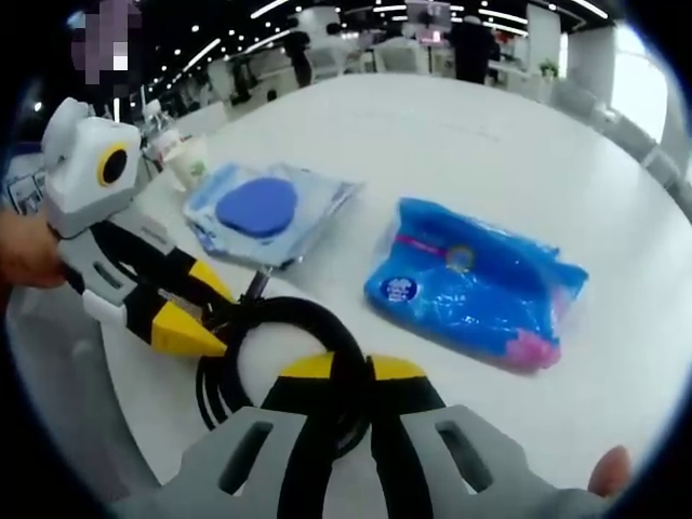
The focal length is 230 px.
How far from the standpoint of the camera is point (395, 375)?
0.282ft

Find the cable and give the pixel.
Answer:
(287, 310)

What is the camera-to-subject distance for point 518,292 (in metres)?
0.107

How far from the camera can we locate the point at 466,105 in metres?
0.391

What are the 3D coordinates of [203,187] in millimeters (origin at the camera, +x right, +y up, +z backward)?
(-193, 89, -248)

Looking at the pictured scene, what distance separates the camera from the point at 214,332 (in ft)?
0.431

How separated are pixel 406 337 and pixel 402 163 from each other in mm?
193

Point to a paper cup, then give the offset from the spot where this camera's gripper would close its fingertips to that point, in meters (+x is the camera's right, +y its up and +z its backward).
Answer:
(189, 162), offset (-0.226, 0.179, -0.105)

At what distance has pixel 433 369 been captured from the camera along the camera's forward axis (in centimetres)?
11.2

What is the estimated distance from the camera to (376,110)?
0.384 m

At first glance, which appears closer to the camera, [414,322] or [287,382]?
[287,382]

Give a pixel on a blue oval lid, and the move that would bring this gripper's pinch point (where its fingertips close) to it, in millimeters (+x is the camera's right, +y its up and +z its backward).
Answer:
(261, 212), offset (-98, 97, -80)

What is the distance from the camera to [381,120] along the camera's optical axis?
345 mm

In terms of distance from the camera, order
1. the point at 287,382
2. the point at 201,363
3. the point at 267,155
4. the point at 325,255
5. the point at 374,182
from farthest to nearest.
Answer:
the point at 267,155, the point at 374,182, the point at 325,255, the point at 201,363, the point at 287,382

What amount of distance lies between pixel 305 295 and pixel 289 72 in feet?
15.093

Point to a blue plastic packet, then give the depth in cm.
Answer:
(476,285), 12.0 cm

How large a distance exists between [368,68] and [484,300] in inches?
150.58

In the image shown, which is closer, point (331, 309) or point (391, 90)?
point (331, 309)

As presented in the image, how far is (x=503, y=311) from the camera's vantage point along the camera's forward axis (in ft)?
0.346

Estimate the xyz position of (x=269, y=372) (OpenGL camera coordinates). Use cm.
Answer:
(-5.0, -7.3, -12.3)

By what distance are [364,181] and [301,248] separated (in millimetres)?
112
